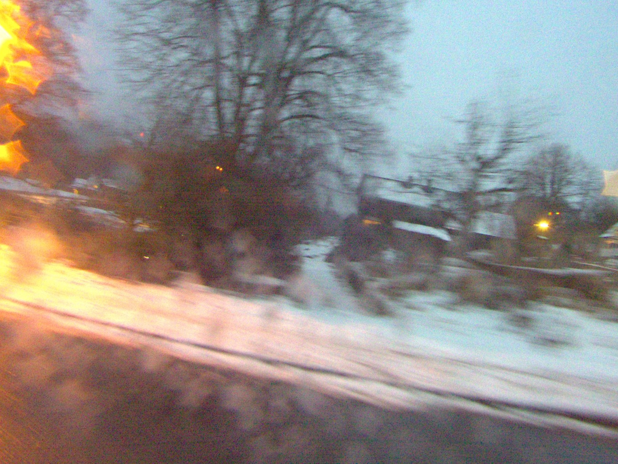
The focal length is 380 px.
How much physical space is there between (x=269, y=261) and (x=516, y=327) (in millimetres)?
4763

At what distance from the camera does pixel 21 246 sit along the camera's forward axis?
9882 millimetres

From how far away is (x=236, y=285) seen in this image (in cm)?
751

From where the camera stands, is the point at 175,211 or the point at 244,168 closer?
the point at 175,211

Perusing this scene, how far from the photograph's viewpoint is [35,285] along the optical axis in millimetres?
6901

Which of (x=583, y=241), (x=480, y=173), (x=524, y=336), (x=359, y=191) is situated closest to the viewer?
(x=524, y=336)

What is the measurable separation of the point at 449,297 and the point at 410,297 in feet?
2.91

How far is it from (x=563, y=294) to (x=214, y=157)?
7508 mm

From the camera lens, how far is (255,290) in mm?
7258

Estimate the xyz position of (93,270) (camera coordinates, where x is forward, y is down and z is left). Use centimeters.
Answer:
(842, 81, 464)

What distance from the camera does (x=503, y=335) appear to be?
6.07 m

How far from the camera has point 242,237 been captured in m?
8.33

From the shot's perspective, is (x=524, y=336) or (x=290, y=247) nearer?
(x=524, y=336)

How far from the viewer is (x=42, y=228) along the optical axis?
35.4ft

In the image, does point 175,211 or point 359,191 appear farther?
point 359,191

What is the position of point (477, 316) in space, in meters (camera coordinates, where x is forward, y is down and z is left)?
(6.82, 1.49, -3.10)

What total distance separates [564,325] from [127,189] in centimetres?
872

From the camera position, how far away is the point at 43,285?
6.88m

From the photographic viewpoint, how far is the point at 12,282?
6.79 m

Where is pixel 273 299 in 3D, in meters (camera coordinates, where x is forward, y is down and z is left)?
(7.03, 1.20, 0.66)

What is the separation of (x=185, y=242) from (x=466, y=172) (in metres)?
10.3

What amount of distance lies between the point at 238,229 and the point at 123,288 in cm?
265

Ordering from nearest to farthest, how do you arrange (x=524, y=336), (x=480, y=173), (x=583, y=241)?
(x=524, y=336) < (x=480, y=173) < (x=583, y=241)
